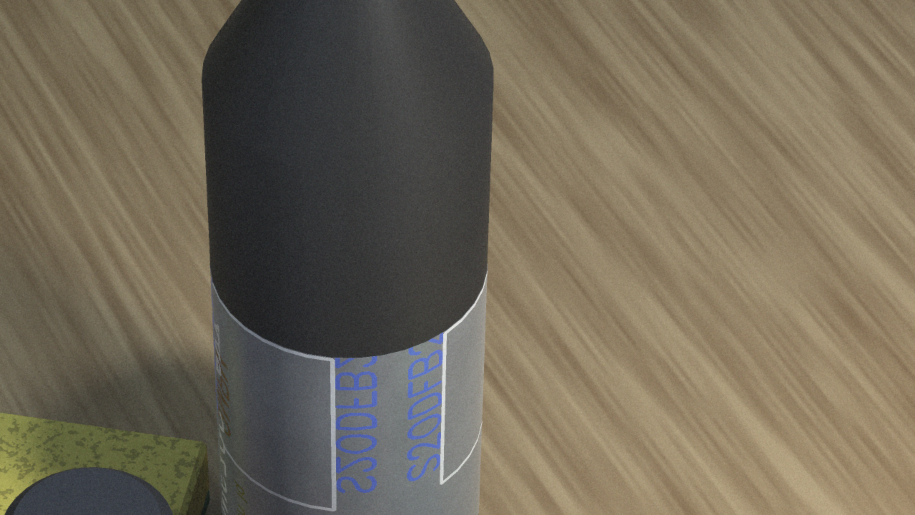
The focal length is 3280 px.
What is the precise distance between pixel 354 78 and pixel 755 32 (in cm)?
44.8

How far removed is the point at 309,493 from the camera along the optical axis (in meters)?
1.055

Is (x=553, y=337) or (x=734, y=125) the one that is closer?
(x=553, y=337)

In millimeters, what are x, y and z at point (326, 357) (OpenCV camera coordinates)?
(-40, 31, 1010)

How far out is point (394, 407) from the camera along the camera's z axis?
1029 mm

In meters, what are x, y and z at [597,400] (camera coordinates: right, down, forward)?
(0.052, 0.053, 1.213)

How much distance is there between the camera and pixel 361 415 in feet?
3.373

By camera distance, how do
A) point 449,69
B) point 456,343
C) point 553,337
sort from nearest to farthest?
point 449,69, point 456,343, point 553,337

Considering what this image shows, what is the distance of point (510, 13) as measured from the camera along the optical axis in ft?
4.506

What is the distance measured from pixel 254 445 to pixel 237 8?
6.08 inches

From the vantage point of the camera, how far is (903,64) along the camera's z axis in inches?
53.33

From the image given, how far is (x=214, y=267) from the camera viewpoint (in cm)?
102.6

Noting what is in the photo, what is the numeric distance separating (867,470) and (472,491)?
0.172 meters

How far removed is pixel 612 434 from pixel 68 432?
199 millimetres

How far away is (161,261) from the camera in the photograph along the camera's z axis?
1.262 m

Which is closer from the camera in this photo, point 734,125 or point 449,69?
point 449,69

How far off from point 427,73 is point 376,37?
0.021 m

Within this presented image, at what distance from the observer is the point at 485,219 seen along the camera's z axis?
39.96 inches

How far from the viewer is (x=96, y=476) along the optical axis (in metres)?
1.001

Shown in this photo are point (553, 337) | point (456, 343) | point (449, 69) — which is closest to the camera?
point (449, 69)

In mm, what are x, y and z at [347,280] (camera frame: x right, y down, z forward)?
(-33, 7, 987)
